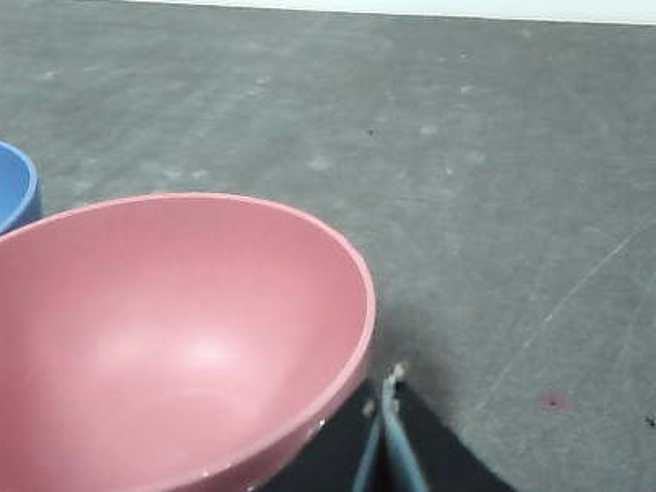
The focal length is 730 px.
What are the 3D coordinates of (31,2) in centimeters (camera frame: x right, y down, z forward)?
(-32.3, -26.7, 83.9)

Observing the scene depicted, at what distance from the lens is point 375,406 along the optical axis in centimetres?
11.6

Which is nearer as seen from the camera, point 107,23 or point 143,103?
point 143,103

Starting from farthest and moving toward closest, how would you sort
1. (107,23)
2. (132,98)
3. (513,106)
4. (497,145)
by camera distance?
(107,23) → (132,98) → (513,106) → (497,145)

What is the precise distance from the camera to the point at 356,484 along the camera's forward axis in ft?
0.30

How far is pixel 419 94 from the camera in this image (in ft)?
1.88

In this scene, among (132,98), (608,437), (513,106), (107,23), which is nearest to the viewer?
(608,437)

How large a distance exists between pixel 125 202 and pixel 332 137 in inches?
9.43

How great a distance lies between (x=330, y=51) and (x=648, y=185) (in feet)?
1.10

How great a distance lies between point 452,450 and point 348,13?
71.9cm

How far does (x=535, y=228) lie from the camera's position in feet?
1.31

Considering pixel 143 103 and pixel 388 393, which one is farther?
pixel 143 103

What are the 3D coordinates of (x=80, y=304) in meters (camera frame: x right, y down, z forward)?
(-0.096, 0.023, 0.295)

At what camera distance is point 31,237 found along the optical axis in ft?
0.92

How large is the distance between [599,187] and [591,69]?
0.697 ft

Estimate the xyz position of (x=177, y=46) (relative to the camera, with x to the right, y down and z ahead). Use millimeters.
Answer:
(-138, -184, 692)

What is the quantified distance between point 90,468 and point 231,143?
11.17 inches

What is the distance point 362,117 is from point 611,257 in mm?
230

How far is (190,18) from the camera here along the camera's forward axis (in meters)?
0.77

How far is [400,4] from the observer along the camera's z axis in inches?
29.79

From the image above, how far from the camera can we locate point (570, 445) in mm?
271

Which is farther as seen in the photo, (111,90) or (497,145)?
(111,90)

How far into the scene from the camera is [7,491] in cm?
24.1
